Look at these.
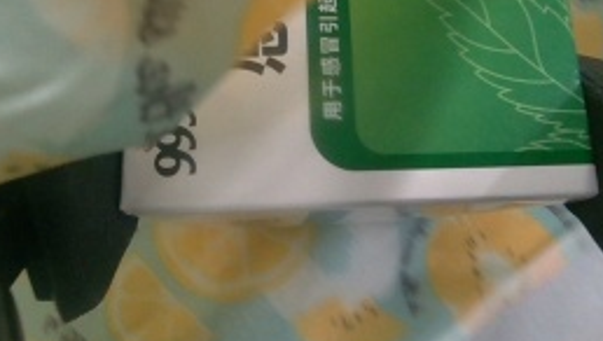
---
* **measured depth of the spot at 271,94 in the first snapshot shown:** 3 inches
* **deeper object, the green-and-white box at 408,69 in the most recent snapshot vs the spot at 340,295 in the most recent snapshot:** the spot at 340,295 in the most recent snapshot
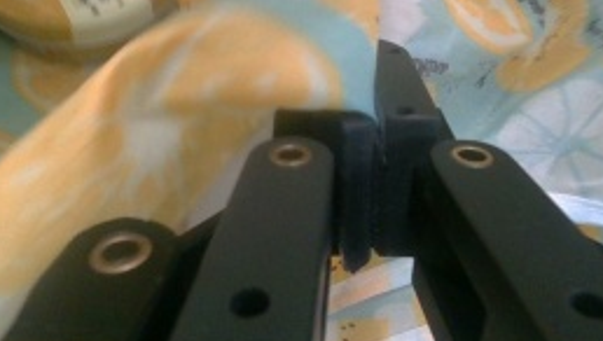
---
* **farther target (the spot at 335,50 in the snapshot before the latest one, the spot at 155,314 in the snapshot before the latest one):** the spot at 155,314 in the snapshot before the latest one
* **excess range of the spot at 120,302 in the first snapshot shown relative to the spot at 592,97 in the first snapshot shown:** 3 inches
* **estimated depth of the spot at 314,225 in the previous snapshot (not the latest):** 6 inches
